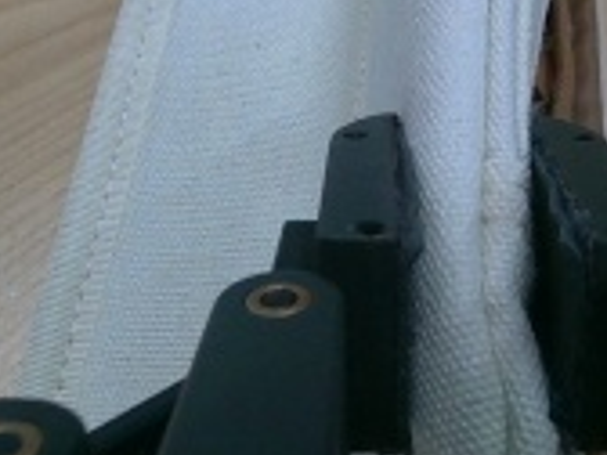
For pixel column 45, row 344 and pixel column 348, row 207, whose distance to the camera is larger? Tell me briefly.
Farther: pixel column 45, row 344
I'm wondering how far pixel column 420, row 160 is from pixel column 45, row 344. I need it in meters. Tell me briefly.
Estimated: 0.093 m.
I want to know how far pixel column 319, row 409 is from the camera. I need it in meters. Answer in a sentence.
It's 0.063 m away.
Work out how far pixel column 12, row 250 is from pixel column 348, row 207. I need it in meters. Tell me briefly.
Approximately 0.107 m.
What distance is there between pixel column 319, row 409 and pixel column 128, row 218? I need it in meters. Tell me briefly.
Somewhere around 0.118 m.
